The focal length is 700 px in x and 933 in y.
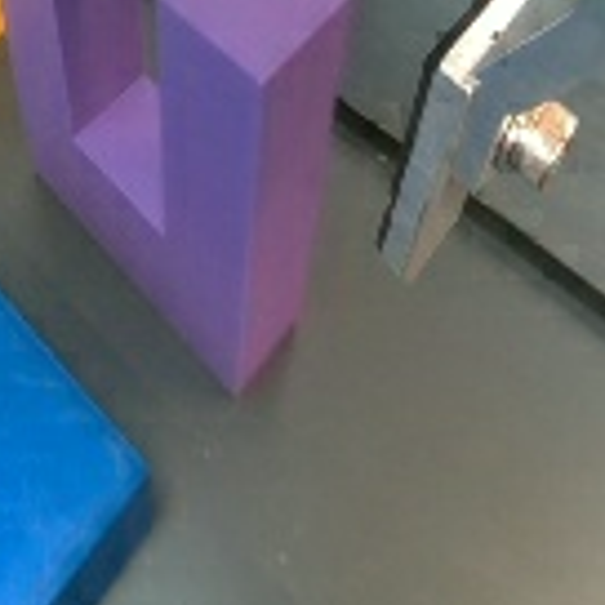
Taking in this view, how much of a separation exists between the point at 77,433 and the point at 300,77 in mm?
86

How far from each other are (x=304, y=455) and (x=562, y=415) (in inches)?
3.22

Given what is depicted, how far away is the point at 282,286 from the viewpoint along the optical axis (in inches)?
7.88

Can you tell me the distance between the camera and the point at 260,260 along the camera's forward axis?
0.176 metres

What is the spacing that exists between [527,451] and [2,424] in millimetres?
152

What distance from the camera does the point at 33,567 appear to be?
0.517 ft

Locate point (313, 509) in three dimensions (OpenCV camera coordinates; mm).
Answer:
(3, 44, 206)

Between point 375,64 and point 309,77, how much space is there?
0.114m

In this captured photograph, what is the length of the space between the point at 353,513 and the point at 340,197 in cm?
8.7

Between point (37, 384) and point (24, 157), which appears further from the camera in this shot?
point (24, 157)

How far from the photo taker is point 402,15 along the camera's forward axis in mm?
252

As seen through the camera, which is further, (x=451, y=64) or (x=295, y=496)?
(x=295, y=496)

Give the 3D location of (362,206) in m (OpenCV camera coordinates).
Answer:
(0.021, -0.026, 0.254)

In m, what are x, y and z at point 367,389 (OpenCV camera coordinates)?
(0.019, 0.020, 0.224)

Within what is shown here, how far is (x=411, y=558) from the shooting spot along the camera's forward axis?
0.205 m

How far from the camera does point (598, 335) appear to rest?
24.5 cm

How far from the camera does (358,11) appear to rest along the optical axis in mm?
257

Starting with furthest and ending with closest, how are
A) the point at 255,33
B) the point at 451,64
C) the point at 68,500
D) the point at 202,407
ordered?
the point at 202,407 > the point at 68,500 > the point at 255,33 > the point at 451,64

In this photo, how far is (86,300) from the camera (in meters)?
0.223

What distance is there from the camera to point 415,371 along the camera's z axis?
22.9 cm

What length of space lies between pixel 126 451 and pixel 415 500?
3.41 inches

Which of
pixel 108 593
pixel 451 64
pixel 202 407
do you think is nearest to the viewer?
pixel 451 64

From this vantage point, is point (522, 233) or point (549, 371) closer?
point (549, 371)
